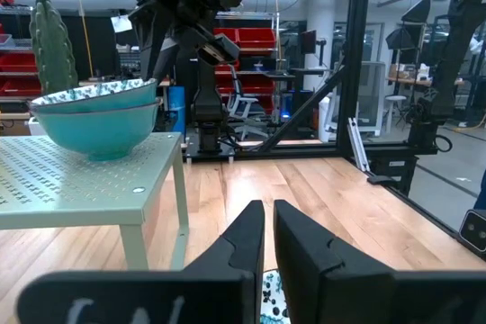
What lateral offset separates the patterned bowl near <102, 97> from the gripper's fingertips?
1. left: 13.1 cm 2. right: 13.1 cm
1. left: 13.1 cm
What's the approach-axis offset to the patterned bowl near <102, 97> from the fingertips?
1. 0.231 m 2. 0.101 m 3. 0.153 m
3. 0.153 m
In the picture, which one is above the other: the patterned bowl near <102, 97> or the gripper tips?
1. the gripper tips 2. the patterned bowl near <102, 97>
2. the patterned bowl near <102, 97>
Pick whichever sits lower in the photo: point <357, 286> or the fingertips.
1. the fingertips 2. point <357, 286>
2. point <357, 286>
